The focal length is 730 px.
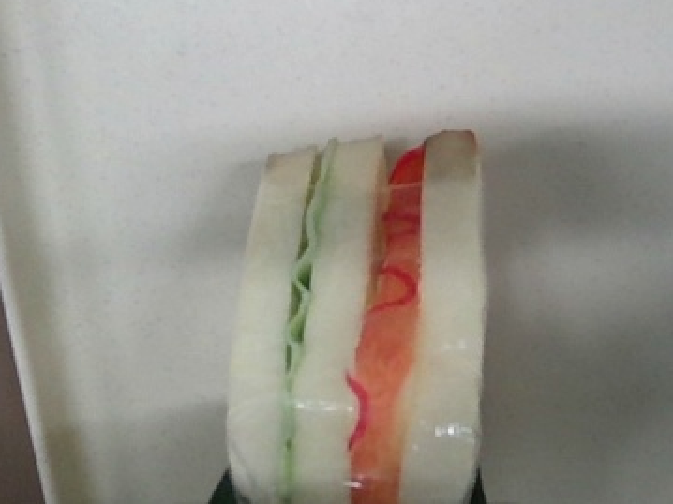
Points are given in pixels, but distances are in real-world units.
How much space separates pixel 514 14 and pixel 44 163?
12.0 centimetres

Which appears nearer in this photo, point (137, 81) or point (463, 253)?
point (463, 253)

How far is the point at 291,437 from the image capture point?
0.121 meters

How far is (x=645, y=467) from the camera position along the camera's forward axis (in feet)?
0.638

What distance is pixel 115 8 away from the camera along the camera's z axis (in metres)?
0.176

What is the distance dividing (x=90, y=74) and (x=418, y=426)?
0.390ft

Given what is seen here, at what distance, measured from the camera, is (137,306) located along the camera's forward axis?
0.639 feet

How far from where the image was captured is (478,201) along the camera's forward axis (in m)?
0.137

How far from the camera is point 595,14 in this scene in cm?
16.6

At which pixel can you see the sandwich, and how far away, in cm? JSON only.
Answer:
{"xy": [360, 396], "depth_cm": 12.0}

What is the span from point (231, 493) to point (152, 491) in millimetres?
84

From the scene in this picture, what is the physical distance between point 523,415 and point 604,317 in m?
0.034

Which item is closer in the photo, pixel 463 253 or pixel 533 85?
pixel 463 253

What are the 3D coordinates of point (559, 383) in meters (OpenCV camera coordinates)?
(0.060, 0.035, 0.190)

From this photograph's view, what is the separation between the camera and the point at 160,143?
18.3 centimetres

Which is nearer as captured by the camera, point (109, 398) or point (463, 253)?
point (463, 253)

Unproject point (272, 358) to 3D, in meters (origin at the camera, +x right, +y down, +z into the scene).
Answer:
(-0.011, 0.018, 0.127)

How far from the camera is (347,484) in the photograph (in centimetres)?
11.8
